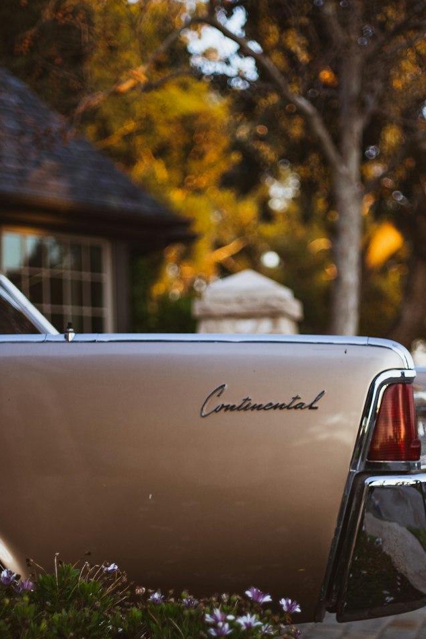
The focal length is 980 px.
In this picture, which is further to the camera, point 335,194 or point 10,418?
point 335,194

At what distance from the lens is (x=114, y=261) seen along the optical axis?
12.9 metres

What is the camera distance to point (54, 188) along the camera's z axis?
11.7 m

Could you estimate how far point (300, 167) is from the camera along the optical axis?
15.8 m

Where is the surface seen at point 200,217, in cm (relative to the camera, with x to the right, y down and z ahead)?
(-37, -312, 3073)

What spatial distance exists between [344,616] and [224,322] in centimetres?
752

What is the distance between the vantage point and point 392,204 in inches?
713

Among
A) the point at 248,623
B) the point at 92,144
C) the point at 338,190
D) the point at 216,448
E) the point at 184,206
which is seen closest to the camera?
the point at 248,623

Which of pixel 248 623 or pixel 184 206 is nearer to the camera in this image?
pixel 248 623

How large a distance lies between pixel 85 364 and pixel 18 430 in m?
0.29

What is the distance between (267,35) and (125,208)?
10.3 feet

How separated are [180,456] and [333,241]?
318 inches

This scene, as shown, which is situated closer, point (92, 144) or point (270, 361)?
point (270, 361)

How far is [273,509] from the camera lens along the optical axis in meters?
3.02

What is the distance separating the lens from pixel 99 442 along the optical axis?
3.06 m

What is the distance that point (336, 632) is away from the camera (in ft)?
17.9

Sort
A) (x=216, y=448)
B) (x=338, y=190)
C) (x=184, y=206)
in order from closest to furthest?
(x=216, y=448), (x=338, y=190), (x=184, y=206)

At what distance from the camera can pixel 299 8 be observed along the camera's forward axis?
366 inches

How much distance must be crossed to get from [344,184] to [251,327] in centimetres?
174

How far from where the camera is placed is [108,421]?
3.06m

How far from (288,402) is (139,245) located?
10531 millimetres

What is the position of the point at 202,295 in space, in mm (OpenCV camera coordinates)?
(-110, -257, 10921)

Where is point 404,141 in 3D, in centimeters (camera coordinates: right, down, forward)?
(202, -186, 1046)
